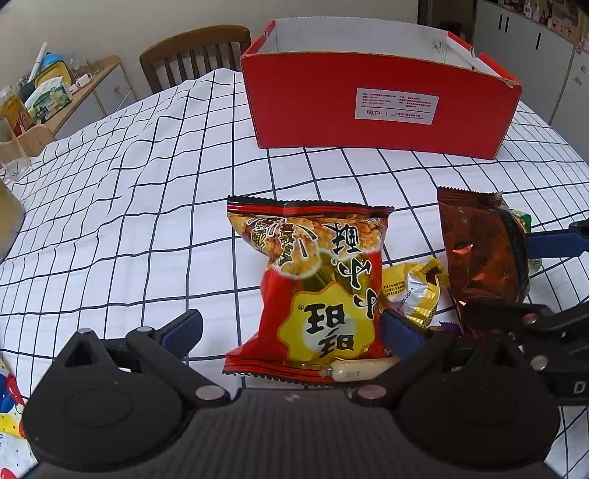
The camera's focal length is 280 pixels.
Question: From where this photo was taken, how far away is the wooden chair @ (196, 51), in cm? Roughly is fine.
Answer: 83 cm

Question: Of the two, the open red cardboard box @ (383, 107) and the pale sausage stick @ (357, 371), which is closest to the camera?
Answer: The pale sausage stick

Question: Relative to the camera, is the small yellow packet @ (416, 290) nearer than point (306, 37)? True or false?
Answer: True

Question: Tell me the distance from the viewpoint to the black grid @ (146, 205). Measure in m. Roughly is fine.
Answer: 0.25 m

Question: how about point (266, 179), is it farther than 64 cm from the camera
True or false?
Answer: False

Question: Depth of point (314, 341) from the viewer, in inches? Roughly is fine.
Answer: 5 in

